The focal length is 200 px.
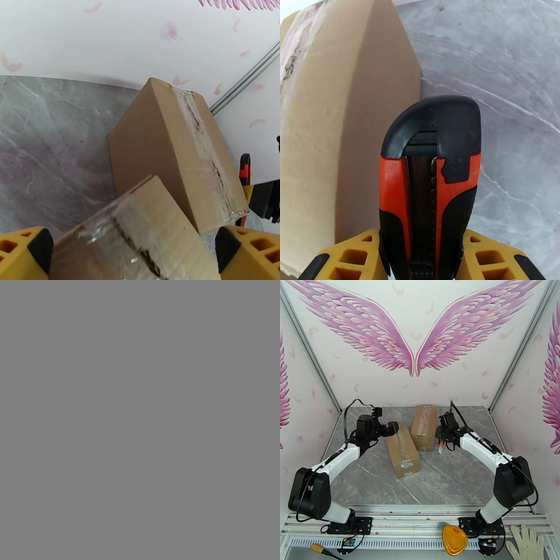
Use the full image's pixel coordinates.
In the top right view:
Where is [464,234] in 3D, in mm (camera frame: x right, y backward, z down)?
(20, -79, 43)

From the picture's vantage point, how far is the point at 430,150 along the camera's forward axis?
0.067 m

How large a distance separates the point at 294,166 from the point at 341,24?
0.098 m

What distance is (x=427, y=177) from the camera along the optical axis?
0.072m

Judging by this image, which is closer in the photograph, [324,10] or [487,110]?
[324,10]

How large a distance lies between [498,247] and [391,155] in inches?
2.28

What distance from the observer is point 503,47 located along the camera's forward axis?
0.258m

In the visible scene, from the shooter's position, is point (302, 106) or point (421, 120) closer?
point (421, 120)

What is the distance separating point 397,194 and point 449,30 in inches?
11.80

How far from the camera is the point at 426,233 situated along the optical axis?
3.05 inches

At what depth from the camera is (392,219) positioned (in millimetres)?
71

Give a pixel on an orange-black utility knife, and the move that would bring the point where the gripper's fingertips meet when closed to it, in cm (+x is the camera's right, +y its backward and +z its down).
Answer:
[430,184], offset (0.2, 1.7, -3.3)

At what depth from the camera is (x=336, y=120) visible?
0.292 ft

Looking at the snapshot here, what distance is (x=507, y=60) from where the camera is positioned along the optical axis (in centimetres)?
25.2

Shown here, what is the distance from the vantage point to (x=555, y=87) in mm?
229

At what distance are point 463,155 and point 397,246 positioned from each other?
0.160ft

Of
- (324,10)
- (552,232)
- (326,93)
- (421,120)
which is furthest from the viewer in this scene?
(552,232)

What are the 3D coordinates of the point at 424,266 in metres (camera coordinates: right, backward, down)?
(0.002, -0.075, 0.058)
